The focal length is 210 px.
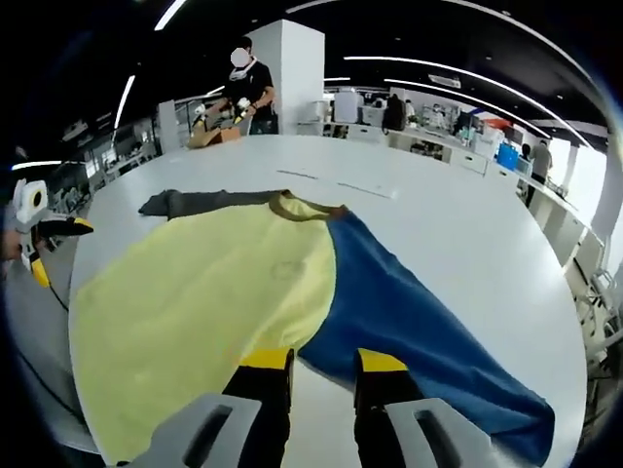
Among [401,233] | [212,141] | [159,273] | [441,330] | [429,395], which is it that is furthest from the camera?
[212,141]

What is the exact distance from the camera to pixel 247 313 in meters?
0.17

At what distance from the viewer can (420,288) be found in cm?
19.0

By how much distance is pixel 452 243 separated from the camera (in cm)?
25.9

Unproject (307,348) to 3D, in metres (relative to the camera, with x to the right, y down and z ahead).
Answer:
(-0.009, 0.072, 0.145)

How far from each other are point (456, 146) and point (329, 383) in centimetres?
238.9

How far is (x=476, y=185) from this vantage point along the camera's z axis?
515mm

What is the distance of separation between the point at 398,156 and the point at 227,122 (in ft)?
4.21

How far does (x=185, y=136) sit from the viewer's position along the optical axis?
13.929 ft

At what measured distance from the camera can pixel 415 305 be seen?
0.17 metres

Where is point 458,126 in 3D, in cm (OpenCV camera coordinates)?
(365.7, -332.8, 370.4)

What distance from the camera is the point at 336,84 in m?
4.76

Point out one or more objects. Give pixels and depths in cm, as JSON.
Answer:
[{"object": "person", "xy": [248, 83], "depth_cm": 106.0}, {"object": "brown collar", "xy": [307, 208], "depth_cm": 30.7}, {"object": "blue sleeve", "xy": [409, 322], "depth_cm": 16.2}]

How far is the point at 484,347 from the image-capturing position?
13.3cm

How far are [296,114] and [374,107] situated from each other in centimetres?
111.1

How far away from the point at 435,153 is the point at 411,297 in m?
4.76

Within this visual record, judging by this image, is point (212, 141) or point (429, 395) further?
point (212, 141)

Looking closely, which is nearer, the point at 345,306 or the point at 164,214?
the point at 345,306
